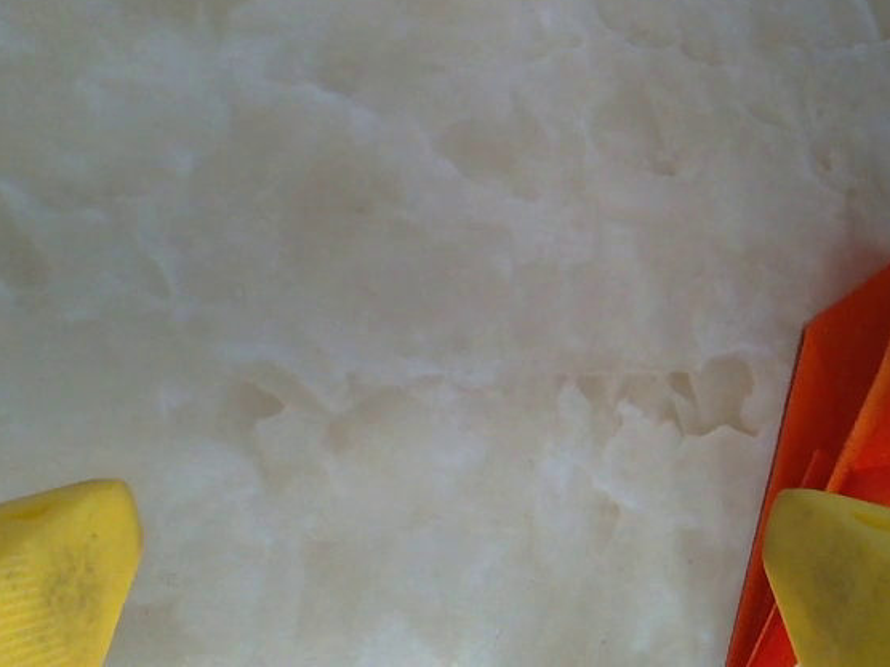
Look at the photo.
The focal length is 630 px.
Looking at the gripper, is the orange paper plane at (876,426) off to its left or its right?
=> Right, as far as I can tell.
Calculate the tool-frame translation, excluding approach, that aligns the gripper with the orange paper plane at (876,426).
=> The gripper should go 153 millimetres right and 71 millimetres down.
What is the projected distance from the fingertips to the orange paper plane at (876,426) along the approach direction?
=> 112 millimetres more.
